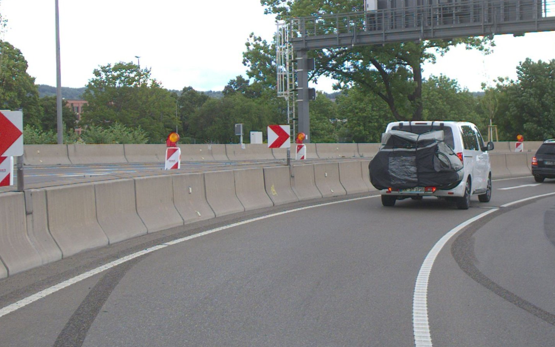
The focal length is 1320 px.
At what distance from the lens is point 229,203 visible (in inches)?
938

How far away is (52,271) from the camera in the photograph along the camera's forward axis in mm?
14310

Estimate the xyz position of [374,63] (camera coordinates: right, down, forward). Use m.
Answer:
(5.47, -6.17, 74.66)

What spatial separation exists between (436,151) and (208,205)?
18.5 feet

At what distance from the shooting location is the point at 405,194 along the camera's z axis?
1044 inches

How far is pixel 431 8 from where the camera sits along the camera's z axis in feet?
199

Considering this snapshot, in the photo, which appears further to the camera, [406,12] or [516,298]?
[406,12]

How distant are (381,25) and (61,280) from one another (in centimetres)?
5029

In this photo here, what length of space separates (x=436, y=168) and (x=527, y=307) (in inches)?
543

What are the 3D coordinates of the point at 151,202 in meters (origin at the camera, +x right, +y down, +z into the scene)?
(-1.87, 0.43, 19.58)

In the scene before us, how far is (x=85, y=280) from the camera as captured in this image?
44.7ft

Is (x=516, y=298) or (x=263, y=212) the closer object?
(x=516, y=298)

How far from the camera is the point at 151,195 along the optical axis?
19.7m

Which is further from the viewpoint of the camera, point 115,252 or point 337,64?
point 337,64

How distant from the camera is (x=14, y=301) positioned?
11.8 meters

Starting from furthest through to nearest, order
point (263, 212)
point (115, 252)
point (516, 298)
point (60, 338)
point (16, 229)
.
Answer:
1. point (263, 212)
2. point (115, 252)
3. point (16, 229)
4. point (516, 298)
5. point (60, 338)

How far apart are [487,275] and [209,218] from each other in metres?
7.85

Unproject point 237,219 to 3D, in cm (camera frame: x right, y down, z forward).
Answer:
(-71, 80, 2337)

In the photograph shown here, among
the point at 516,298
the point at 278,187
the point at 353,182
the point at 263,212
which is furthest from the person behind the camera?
the point at 353,182

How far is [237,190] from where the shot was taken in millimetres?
24617

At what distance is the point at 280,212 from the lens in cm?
2535

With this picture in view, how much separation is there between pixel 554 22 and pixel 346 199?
2847 centimetres

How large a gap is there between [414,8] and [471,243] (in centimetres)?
4267
